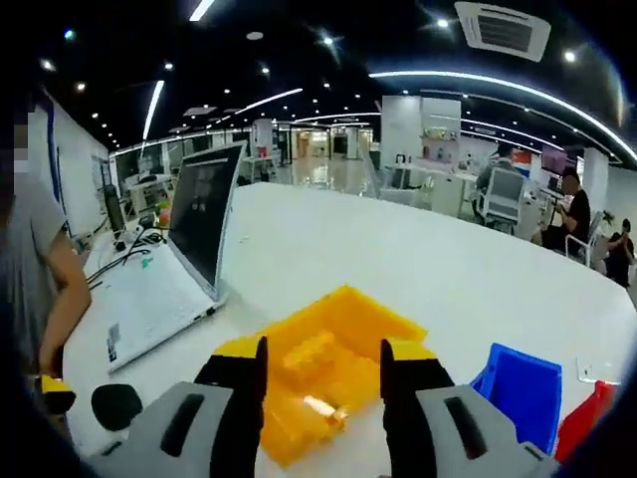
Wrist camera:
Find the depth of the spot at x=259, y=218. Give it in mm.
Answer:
Roughly 674 millimetres.
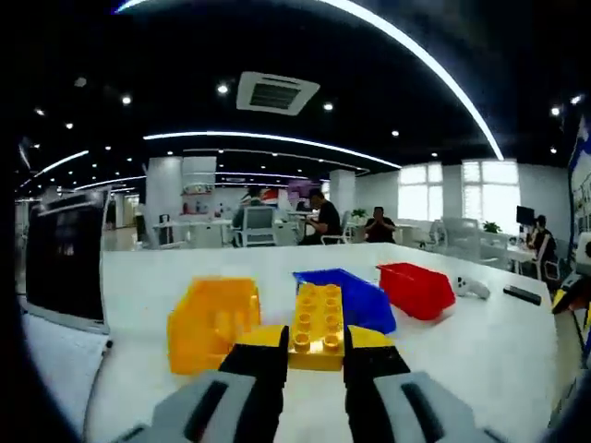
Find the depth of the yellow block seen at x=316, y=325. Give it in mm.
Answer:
Roughly 108 millimetres.
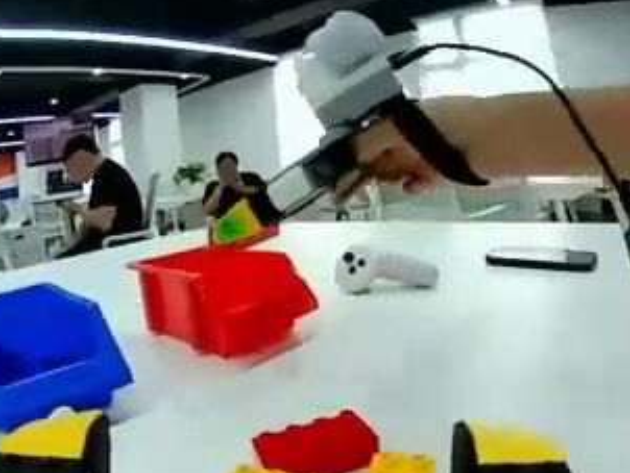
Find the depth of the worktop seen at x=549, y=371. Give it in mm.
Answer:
Roughly 288 millimetres.
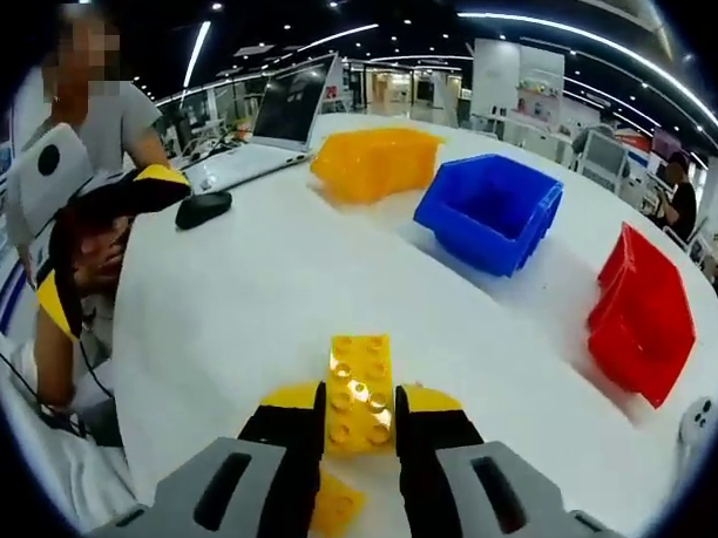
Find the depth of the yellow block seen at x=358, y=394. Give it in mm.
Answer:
Roughly 103 millimetres.
